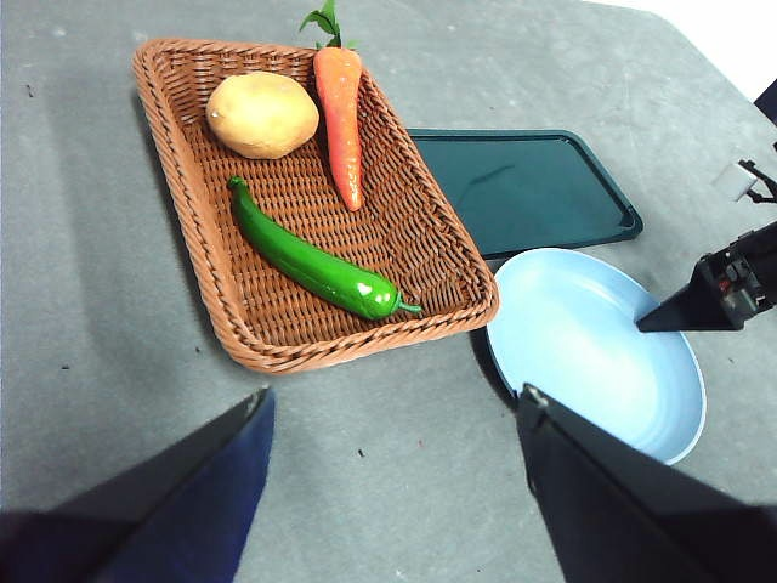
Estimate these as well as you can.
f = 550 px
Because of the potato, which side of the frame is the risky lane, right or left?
left

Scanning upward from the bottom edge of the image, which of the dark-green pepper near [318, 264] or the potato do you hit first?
the dark-green pepper

